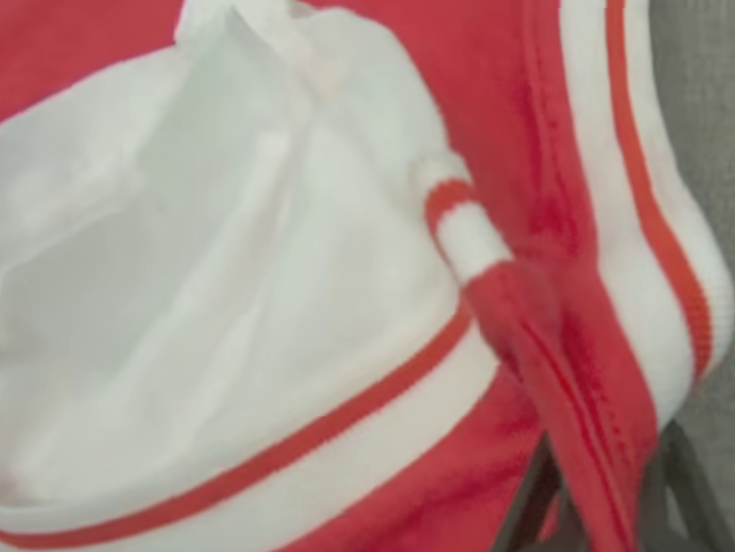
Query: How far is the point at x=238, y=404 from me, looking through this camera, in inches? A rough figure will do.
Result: The depth is 6 in.
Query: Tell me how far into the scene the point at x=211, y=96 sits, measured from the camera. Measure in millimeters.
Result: Around 168 mm.
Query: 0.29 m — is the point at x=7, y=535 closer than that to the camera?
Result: Yes
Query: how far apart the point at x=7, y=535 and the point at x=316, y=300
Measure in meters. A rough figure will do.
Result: My estimate is 0.07 m.
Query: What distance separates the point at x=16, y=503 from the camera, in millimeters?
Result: 167 mm from the camera.
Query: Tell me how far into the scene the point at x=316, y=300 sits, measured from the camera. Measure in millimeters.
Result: About 145 mm.
